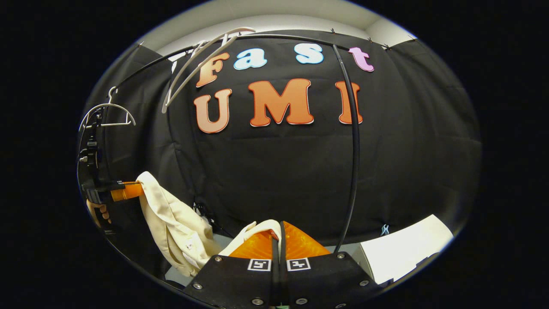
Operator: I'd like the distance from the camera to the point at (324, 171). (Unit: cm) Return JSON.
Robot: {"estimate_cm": 78.5}
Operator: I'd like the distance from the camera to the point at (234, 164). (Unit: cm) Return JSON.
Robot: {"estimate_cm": 86.8}
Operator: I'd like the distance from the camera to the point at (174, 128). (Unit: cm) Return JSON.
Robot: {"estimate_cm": 87.6}
